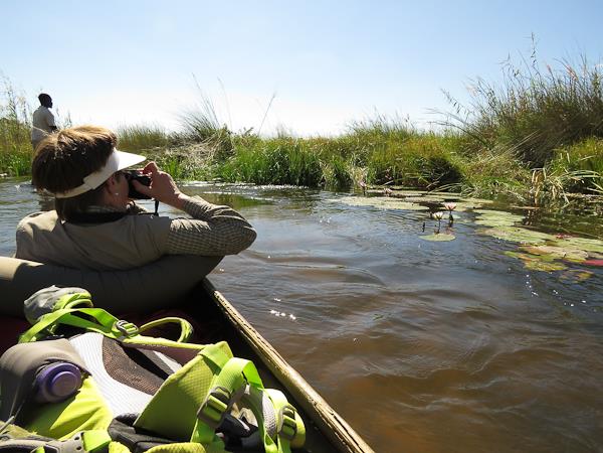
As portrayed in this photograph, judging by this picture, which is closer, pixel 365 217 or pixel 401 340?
pixel 401 340

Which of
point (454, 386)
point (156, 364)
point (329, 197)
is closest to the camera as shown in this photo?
point (156, 364)

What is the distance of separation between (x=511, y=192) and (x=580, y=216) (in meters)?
1.49

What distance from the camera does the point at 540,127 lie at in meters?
7.53

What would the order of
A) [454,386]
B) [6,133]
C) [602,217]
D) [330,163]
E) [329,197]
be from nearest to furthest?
[454,386], [602,217], [329,197], [330,163], [6,133]

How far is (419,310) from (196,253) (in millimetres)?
1262

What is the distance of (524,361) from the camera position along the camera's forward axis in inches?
77.1

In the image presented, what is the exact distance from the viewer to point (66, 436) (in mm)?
823

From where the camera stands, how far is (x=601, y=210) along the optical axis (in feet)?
16.6

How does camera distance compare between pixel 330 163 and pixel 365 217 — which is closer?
pixel 365 217

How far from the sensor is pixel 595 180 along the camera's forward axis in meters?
5.51

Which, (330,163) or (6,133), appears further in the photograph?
(6,133)

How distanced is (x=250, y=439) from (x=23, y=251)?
148 centimetres

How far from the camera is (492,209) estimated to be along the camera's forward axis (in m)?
5.42

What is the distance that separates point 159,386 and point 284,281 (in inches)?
78.9

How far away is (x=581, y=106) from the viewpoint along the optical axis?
7.18 meters

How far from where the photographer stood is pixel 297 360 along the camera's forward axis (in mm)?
1969

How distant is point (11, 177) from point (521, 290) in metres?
12.0

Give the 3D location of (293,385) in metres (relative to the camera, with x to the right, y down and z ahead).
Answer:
(-0.02, 0.39, 1.15)

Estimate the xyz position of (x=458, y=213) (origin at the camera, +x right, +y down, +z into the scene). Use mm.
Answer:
(1766, -141, 5281)

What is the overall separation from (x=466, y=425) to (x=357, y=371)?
46 cm

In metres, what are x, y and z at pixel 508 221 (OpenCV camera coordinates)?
(1.95, -0.04, 4.44)

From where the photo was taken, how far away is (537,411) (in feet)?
5.34
